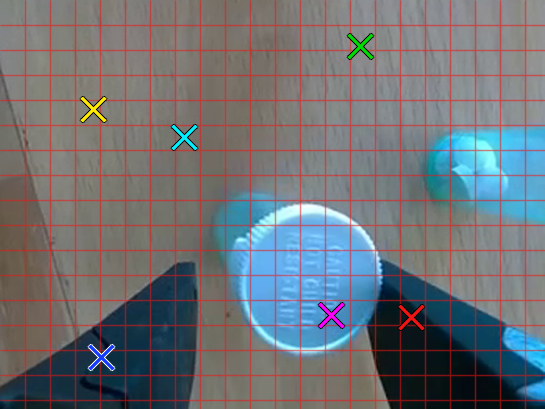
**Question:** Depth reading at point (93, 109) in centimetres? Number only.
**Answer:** 14.0

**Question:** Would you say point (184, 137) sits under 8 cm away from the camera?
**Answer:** No

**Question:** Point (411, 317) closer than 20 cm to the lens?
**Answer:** Yes

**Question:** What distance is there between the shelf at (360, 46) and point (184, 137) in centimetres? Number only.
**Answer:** 5.8

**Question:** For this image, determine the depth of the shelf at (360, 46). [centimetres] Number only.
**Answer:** 15.4

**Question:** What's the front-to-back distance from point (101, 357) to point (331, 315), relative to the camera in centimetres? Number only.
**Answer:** 2.9

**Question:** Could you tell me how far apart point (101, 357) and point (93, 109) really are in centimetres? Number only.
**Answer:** 9.2

